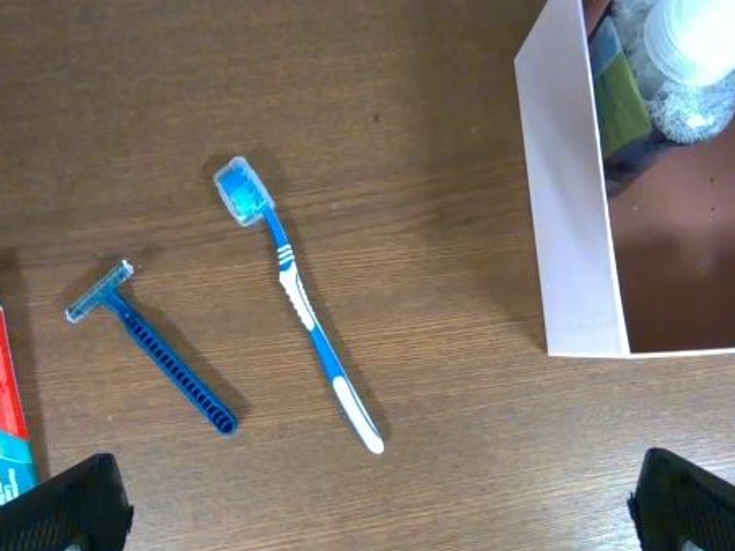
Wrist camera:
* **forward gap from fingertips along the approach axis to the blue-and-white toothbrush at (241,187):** 23 cm
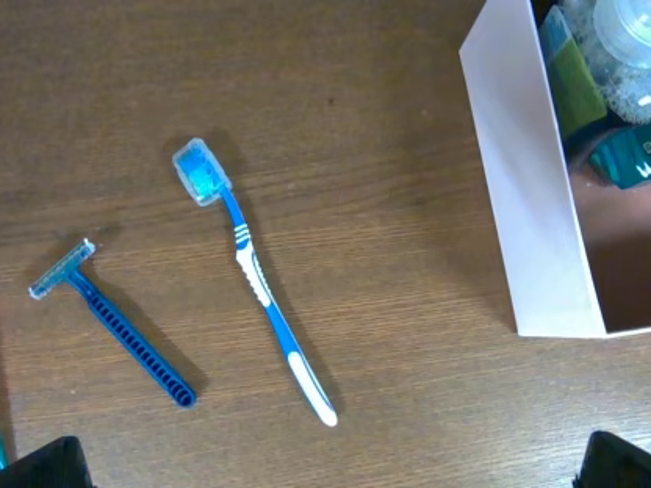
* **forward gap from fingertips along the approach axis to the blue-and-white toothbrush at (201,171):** 23 cm
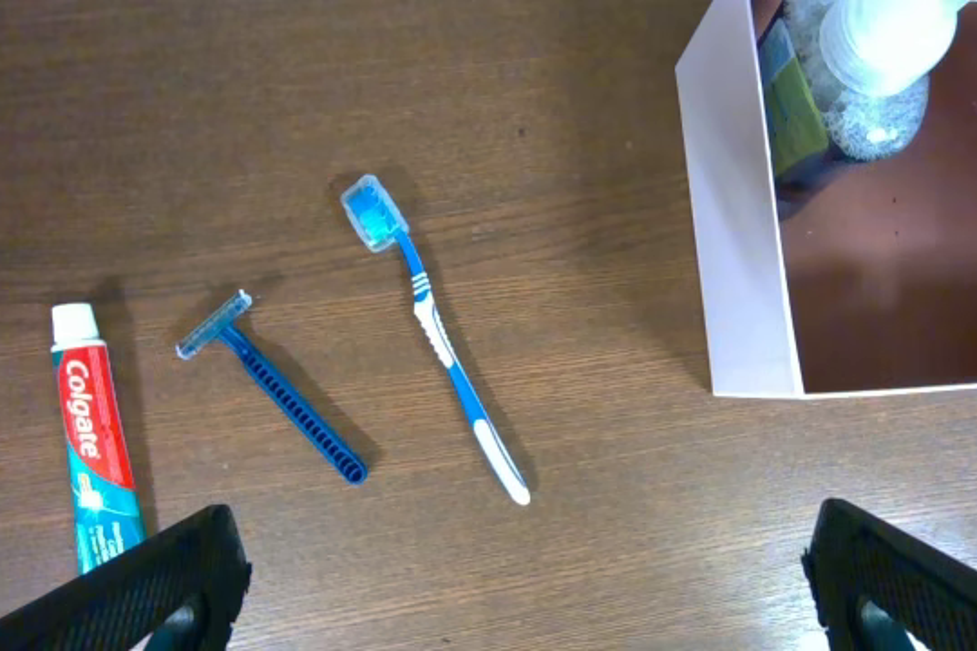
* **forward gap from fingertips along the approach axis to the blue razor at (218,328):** 20 cm
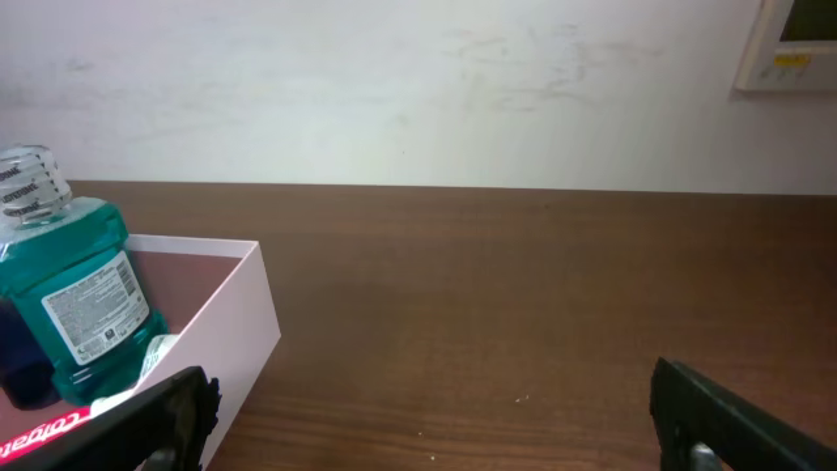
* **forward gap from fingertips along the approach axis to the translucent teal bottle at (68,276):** 15 cm
